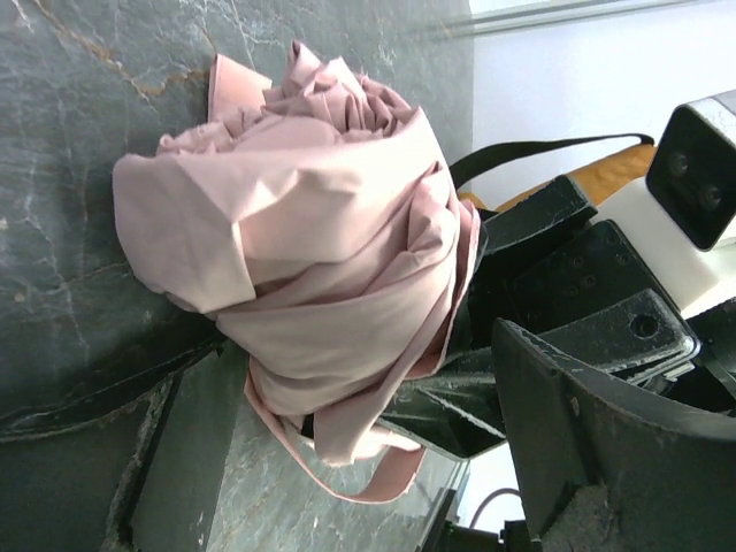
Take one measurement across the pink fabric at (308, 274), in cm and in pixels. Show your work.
Physical span ~ 7.0 cm
Edges: (235, 339), (443, 158)
Span in the image = sqrt((443 - 235)**2 + (339 - 158)**2) = 276 px
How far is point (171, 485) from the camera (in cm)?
9.3
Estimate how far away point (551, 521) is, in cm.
10.0
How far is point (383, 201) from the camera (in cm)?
10.1
